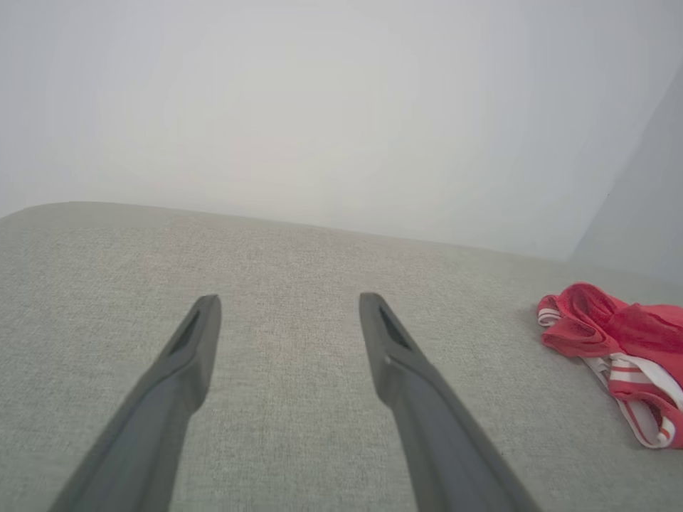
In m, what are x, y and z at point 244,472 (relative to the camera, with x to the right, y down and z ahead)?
(-0.053, 0.119, 0.187)

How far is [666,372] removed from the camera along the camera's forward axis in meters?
0.297

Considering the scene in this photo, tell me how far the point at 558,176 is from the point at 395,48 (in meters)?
0.417

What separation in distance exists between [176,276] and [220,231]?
0.380ft

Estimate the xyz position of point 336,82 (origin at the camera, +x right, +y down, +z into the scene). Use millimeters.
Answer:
(-8, -289, 570)

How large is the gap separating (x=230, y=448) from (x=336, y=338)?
117 millimetres

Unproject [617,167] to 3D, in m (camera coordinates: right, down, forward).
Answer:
(0.544, -0.176, 0.737)

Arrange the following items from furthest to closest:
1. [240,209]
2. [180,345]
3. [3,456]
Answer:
1. [240,209]
2. [3,456]
3. [180,345]

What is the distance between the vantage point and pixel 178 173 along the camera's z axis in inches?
23.88

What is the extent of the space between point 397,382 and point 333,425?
0.540ft

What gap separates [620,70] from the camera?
0.635 m

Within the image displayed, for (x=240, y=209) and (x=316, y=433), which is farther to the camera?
(x=240, y=209)

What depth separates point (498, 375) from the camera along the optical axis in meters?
0.294

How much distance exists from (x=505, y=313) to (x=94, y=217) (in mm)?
486

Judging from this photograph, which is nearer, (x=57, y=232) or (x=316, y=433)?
(x=316, y=433)

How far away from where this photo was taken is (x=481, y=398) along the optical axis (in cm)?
27.0

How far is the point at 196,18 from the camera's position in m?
0.482

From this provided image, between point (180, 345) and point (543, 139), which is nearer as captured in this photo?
point (180, 345)

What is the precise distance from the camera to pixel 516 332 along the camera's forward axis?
348 mm

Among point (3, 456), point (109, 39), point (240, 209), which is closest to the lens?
point (3, 456)

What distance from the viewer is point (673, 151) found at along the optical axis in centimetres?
73.8

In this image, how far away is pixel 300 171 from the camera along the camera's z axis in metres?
0.640

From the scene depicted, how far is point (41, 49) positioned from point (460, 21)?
2.185 ft
